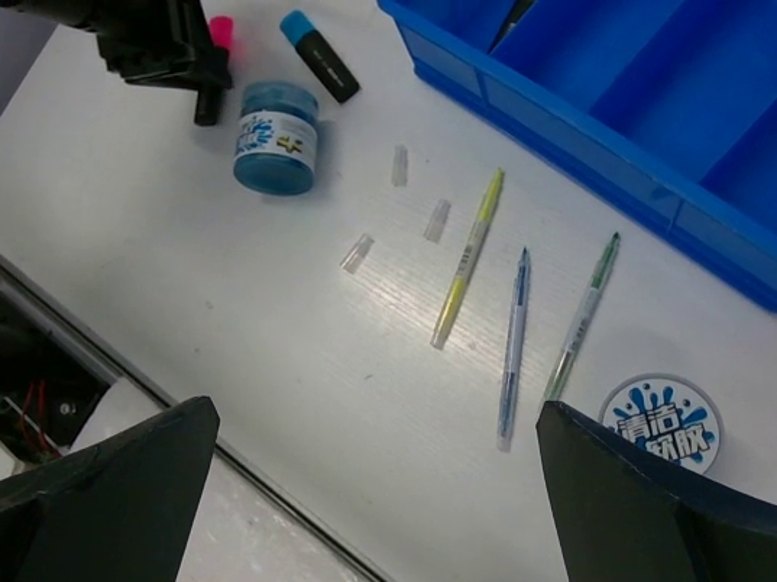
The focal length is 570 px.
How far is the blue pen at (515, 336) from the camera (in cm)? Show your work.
True span ≈ 14.6 cm
Edge pixels: (503, 449), (526, 248)
Span in the image = sqrt((526 - 503)^2 + (449 - 248)^2) = 202 px
Depth = focal length * true span / span in the image = 570 * 14.6 / 202 = 41.2 cm
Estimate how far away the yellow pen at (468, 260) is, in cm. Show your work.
True span ≈ 14.4 cm
Edge pixels: (436, 348), (502, 170)
Span in the image = sqrt((502 - 436)^2 + (348 - 170)^2) = 190 px
Depth = focal length * true span / span in the image = 570 * 14.4 / 190 = 43.2 cm
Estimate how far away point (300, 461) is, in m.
0.44
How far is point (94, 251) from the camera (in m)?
0.55
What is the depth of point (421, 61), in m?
0.45
